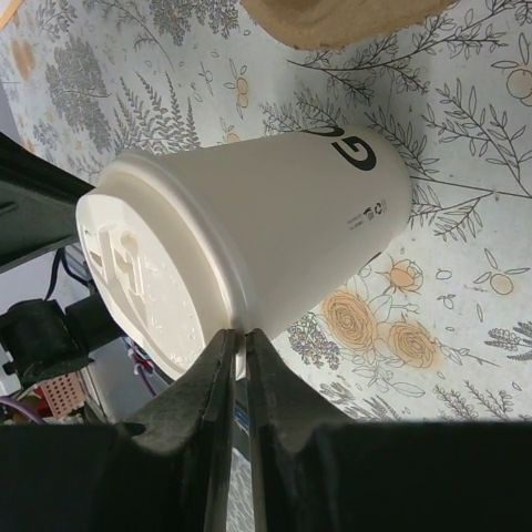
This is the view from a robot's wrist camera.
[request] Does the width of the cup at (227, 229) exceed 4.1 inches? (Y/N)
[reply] N.
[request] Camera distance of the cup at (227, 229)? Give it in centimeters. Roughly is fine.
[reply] 14 centimeters.
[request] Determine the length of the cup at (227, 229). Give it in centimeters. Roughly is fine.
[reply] 14 centimeters.
